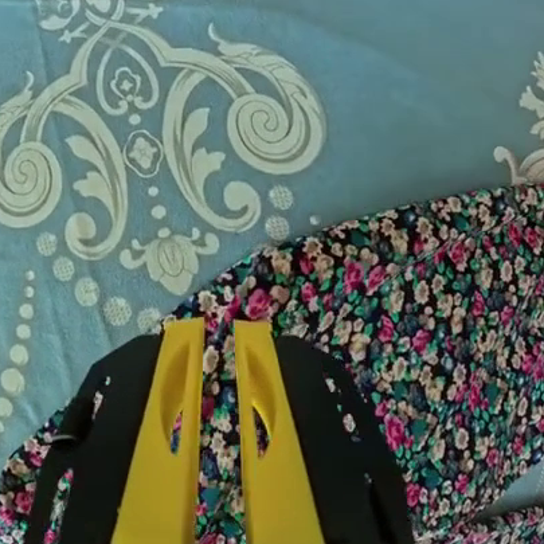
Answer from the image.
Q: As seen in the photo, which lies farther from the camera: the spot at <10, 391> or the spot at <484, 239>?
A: That would be the spot at <484, 239>.
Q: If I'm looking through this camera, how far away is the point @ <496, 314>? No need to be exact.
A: I'd estimate 24 centimetres.
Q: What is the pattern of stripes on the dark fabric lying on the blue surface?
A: It is floral, not striped.
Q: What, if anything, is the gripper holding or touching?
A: It does not appear to be holding anything; whether it touches the floral fabric is unclear.
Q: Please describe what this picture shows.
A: A gripper with yellow and black fingers is positioned over a dark, multicoloured floral cloth item lying on a blue fabric decorated with pale ornamental scrolls.
